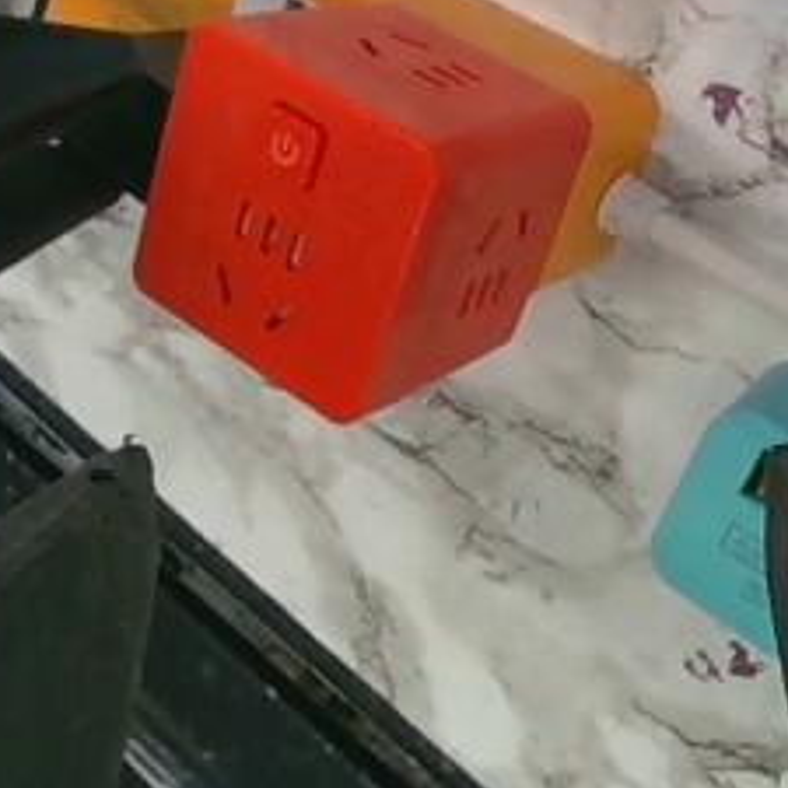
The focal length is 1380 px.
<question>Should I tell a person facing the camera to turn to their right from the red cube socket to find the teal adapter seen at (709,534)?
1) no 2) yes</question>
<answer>1)</answer>
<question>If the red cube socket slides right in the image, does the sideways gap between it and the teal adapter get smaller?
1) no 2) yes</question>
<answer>2)</answer>
